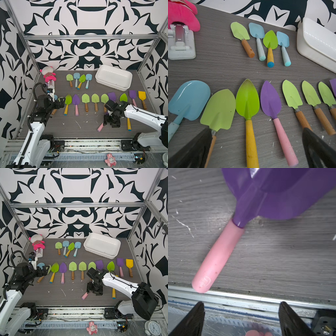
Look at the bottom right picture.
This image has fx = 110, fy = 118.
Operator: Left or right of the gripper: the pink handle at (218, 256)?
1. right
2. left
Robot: 2.
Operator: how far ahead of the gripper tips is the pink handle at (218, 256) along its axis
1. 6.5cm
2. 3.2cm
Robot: 2.
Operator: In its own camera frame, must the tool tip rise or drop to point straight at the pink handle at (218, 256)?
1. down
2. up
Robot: 2.
